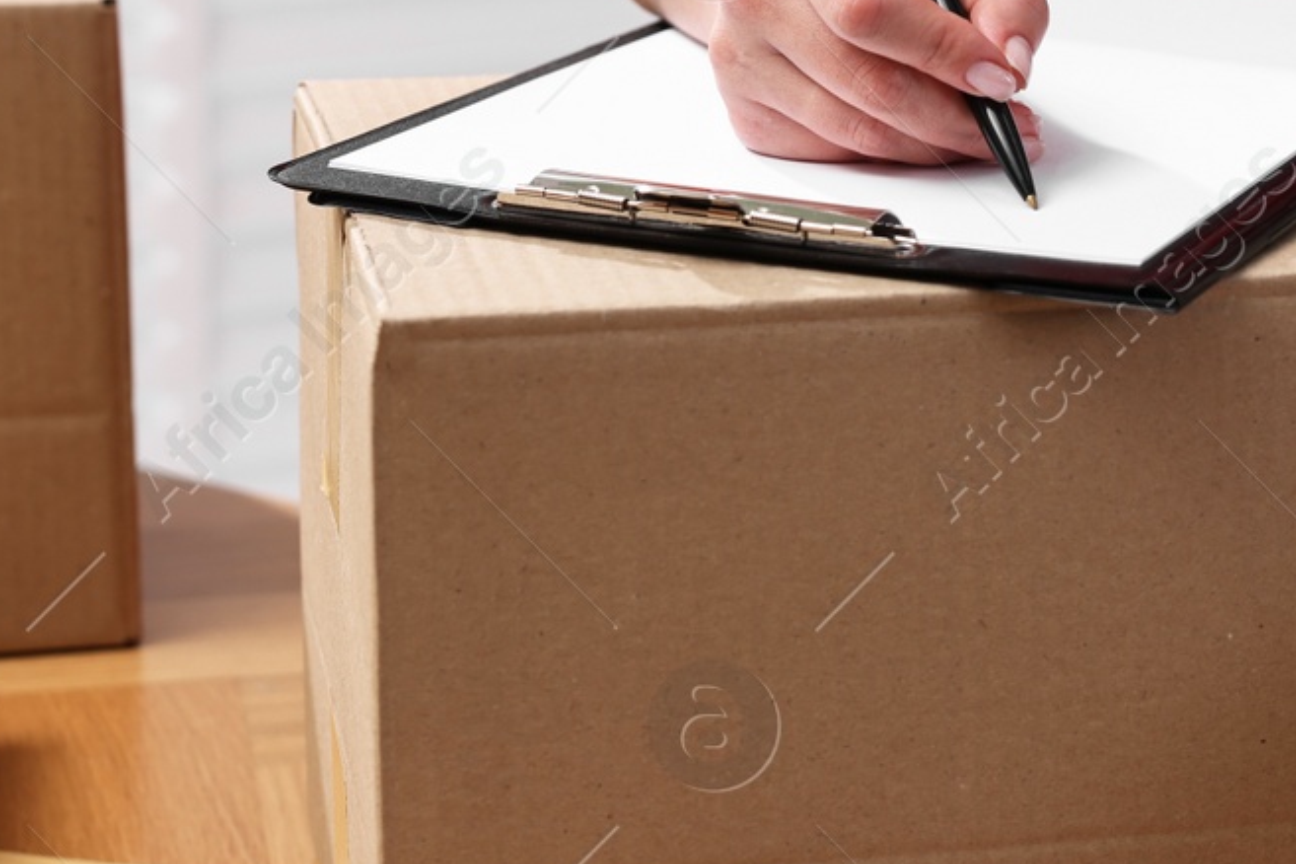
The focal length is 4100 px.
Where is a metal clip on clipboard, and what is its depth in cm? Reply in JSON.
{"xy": [713, 212], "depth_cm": 101.5}
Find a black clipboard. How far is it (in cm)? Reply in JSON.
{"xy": [882, 227], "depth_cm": 100.7}
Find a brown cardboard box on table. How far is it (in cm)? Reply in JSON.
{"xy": [1081, 651], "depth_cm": 102.1}
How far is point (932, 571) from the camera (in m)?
1.003
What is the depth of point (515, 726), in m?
0.985
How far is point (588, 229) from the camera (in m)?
1.009
